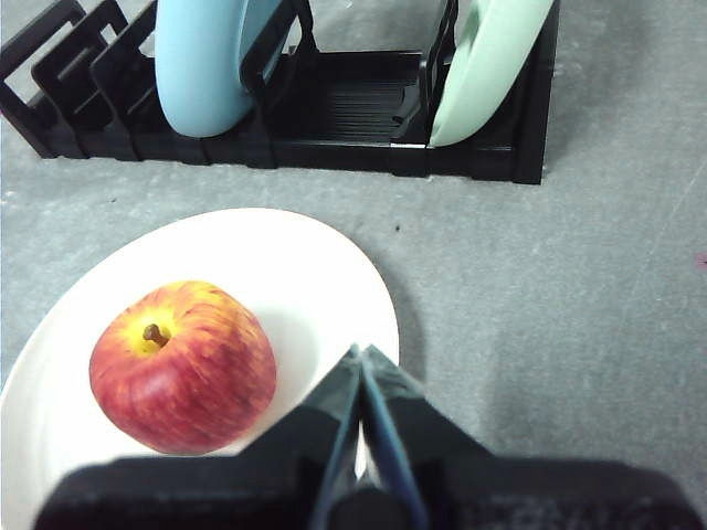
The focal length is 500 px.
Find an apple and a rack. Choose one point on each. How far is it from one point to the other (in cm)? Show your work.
Apple: pixel (182, 372), depth ~ 19.1 cm
Rack: pixel (355, 110), depth ~ 36.9 cm
Gap in the image plane ~ 16.7 cm
Depth gap = 36.9 - 19.1 = 17.8 cm
Total distance = sqrt(gap in the image plane**2 + depth gap**2) = sqrt(16.7**2 + 17.8**2) = 24.4 cm
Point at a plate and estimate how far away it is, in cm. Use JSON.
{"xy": [317, 297], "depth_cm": 27.3}
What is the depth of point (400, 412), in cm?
9.4
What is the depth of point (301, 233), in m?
0.28
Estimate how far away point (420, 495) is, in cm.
7.0
